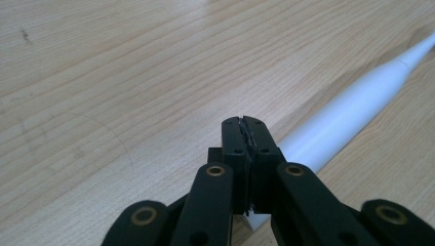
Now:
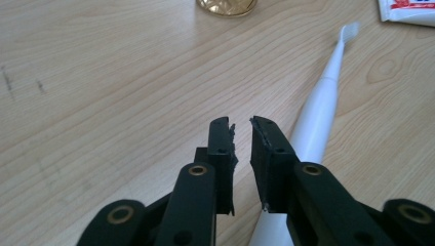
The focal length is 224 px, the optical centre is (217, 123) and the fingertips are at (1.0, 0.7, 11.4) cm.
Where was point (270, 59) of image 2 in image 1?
[296, 22]
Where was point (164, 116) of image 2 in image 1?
[173, 77]
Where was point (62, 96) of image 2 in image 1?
[51, 49]
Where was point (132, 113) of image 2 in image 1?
[135, 72]
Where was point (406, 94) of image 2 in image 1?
out of view
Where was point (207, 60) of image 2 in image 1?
[224, 19]
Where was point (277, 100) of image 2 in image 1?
[304, 68]
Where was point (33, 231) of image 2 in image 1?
[12, 202]
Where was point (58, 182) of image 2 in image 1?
[44, 148]
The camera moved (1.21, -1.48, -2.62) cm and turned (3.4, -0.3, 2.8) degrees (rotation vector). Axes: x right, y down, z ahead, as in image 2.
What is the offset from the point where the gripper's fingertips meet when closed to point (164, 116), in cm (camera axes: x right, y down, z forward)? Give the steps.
Match in image 1: (173, 77)
Lens distortion: small
With the camera's turn undone = (173, 77) rotated by (-3.4, 0.3, -2.8) degrees = (173, 93)
Parallax in y = 93 - 116 = -23 px
Pixels from centre = 93 - 123 = -30 px
Depth = (focal length * move down - pixels from centre * move ahead) / parallax = (224 * (-1.48) - (-30) * (-2.62)) / (-23) = (-331.52 - 78.6) / (-23) = -410.12 / (-23) = 17.8 cm
Right of the camera = (x - centre x) * depth / focal length = (164 - 217) * 17.8 / 224 = -4.2 cm
Down from the camera = (y - centre y) * depth / focal length = (116 - 123) * 17.8 / 224 = -0.6 cm
Offset = (right, down, depth) - fingertips = (-4.2, -0.6, 17.8) - (1.0, 0.7, 11.4) = (-5.2, -1.3, 6.4) cm
Between the fingers? no
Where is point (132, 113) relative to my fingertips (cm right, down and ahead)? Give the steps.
Match in image 1: (135, 72)
Lens distortion: small
With the camera's turn undone = (135, 72) rotated by (-3.4, 0.3, -2.8) degrees = (135, 90)
Parallax in y = 90 - 113 = -23 px
Pixels from centre = 90 - 123 = -33 px
Depth = (focal length * move down - pixels from centre * move ahead) / parallax = (224 * (-1.48) - (-33) * (-2.62)) / (-23) = (-331.52 - 86.46) / (-23) = -417.98 / (-23) = 18.2 cm
Right of the camera = (x - centre x) * depth / focal length = (132 - 217) * 18.2 / 224 = -6.9 cm
Down from the camera = (y - centre y) * depth / focal length = (113 - 123) * 18.2 / 224 = -0.8 cm
Offset = (right, down, depth) - fingertips = (-6.9, -0.8, 18.2) - (1.0, 0.7, 11.4) = (-7.9, -1.5, 6.8) cm
Between the fingers? no
